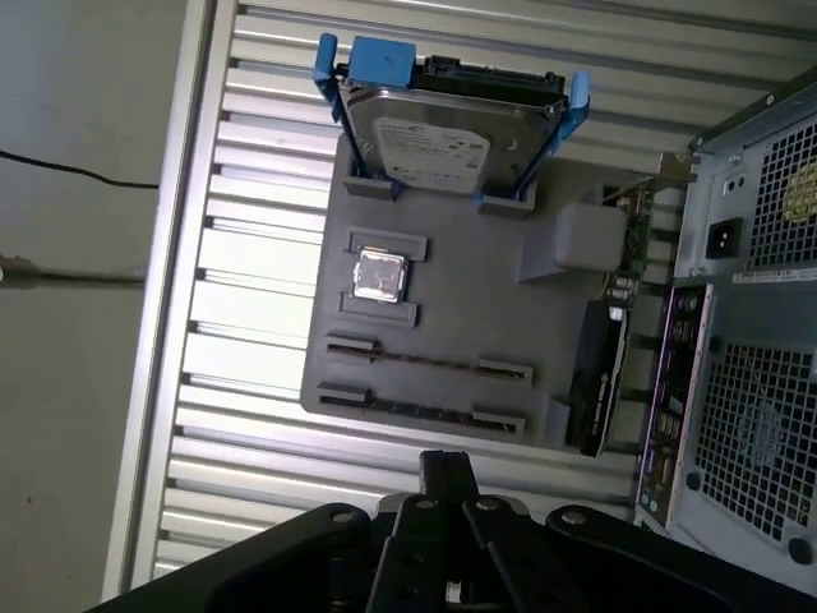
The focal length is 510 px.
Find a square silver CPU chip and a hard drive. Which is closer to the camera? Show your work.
Square silver CPU chip: pixel (378, 280), depth ≈ 35.1 cm
Hard drive: pixel (438, 124), depth ≈ 23.9 cm
Comparison: 23.9 < 35.1
Closer to the camera: hard drive
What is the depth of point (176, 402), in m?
0.38
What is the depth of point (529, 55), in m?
0.37
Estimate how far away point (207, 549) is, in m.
0.38
